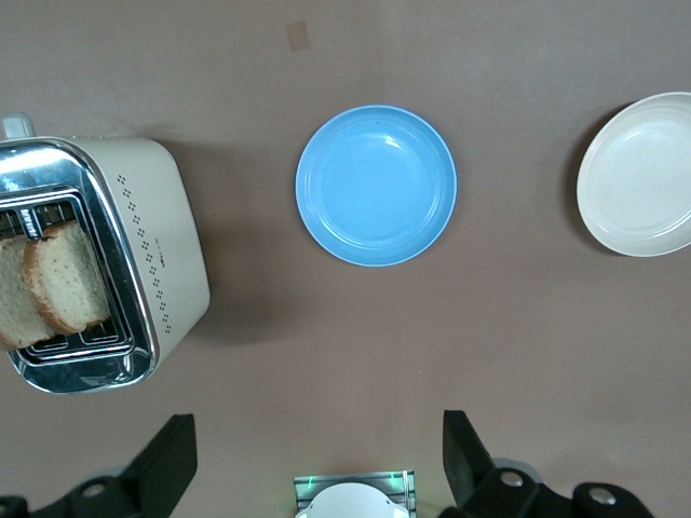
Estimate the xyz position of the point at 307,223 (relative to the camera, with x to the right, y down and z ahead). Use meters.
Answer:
(-0.053, -0.050, 0.530)

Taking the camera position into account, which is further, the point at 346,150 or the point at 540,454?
the point at 540,454

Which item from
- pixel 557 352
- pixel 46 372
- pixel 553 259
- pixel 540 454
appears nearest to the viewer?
pixel 46 372

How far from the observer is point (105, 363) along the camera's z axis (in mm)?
416

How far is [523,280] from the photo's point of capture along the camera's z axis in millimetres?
571

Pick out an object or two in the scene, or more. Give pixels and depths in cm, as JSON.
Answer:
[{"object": "blue plate", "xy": [375, 185], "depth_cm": 53.0}]

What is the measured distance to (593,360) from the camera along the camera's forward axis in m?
0.604

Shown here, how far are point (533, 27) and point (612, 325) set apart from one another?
0.409 metres

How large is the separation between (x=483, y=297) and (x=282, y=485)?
0.444 meters

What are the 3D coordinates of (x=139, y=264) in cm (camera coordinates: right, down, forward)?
(-20.1, 0.1, 40.1)

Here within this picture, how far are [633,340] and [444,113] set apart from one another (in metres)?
0.421

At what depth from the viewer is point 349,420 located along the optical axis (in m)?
0.641

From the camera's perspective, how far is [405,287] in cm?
57.7

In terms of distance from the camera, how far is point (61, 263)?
1.211 ft

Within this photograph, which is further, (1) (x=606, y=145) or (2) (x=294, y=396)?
(2) (x=294, y=396)

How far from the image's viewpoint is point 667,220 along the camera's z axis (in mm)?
530

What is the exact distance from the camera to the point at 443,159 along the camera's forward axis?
511 mm

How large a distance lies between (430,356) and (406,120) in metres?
0.329
